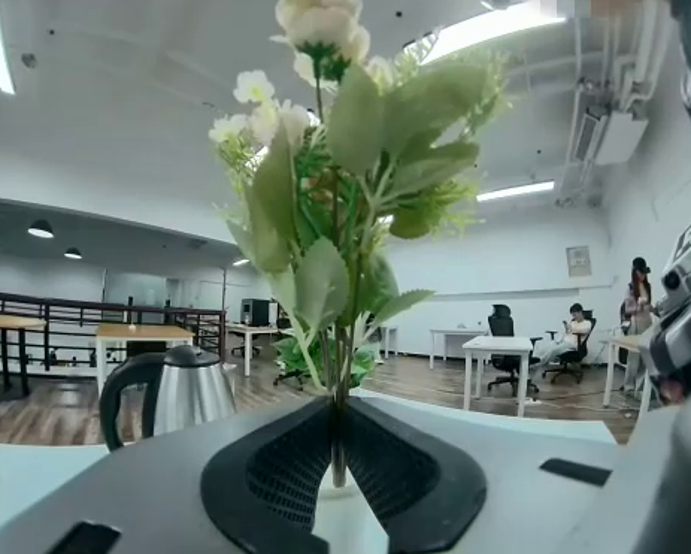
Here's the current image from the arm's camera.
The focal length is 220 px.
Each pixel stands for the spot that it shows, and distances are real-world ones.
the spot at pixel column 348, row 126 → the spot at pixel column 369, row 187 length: 2.6 cm.
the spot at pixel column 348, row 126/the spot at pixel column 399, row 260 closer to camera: The spot at pixel column 348, row 126.
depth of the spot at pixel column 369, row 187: 9.1 cm.
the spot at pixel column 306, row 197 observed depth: 9.3 cm.
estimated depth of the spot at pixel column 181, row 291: 379.0 cm.
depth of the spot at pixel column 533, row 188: 315.2 cm.
